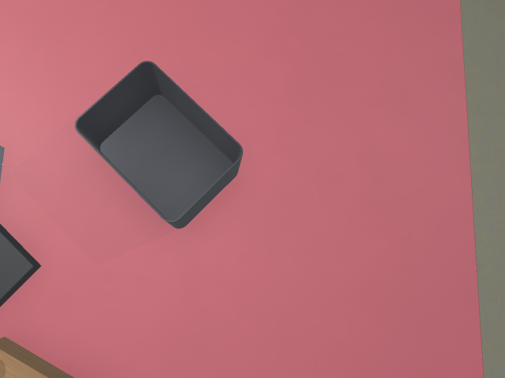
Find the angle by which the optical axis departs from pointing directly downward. 12 degrees.
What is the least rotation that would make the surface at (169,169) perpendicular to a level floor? 90 degrees.
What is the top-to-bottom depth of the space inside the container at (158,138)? 77 millimetres.
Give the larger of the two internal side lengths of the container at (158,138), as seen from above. 143 millimetres.
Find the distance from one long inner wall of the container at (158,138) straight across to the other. 103 millimetres.
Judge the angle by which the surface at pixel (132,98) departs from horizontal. 90 degrees.
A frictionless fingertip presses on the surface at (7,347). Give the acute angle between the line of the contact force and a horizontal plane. 0 degrees.
